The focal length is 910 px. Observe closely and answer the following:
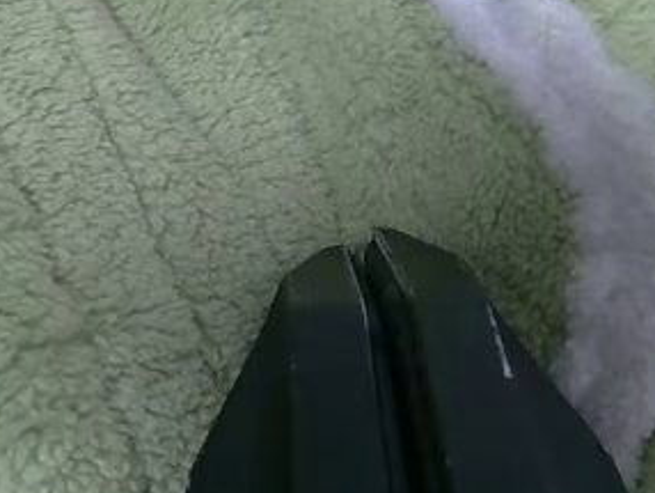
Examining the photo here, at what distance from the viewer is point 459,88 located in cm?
10.3

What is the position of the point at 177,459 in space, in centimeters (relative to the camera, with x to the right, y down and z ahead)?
(-1.3, 1.8, 7.8)

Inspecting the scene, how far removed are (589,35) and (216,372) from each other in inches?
2.20

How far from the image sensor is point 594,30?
103 mm

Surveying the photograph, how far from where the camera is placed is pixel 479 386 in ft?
0.221

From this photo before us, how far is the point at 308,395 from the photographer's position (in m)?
0.067

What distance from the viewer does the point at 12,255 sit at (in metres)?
0.083

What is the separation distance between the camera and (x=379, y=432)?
2.52 inches

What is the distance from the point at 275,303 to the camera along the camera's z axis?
0.085 metres

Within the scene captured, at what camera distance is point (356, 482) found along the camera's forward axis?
6.1 centimetres

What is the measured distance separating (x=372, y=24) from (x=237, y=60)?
17mm

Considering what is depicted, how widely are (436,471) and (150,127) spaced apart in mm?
51

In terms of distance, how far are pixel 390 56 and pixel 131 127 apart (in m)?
0.031

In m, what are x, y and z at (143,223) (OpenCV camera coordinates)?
(-0.019, -0.002, 0.091)

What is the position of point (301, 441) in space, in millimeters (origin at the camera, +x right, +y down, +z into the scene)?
(-2, 13, 63)

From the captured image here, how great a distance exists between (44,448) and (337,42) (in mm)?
57

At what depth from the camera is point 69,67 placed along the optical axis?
0.309 ft
